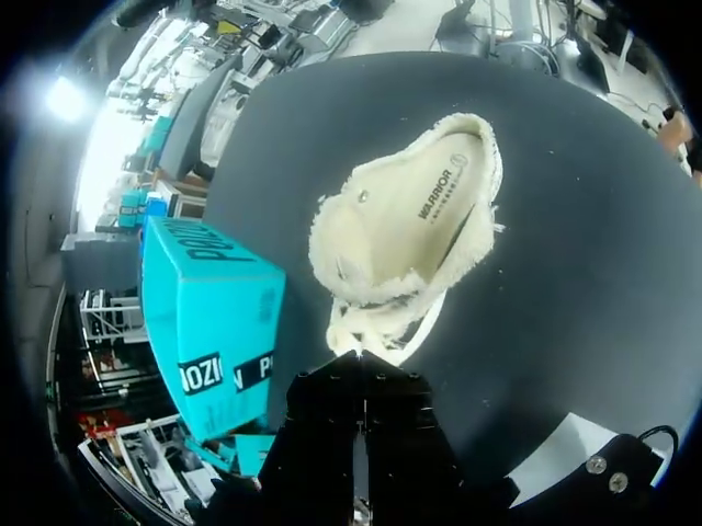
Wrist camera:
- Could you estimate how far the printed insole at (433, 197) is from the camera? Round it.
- 17 cm
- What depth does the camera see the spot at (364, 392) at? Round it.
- 8 cm
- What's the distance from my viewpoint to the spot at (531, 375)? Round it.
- 16 cm
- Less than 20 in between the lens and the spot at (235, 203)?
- yes
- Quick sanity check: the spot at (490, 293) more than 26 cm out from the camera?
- no
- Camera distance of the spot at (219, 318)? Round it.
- 23 cm
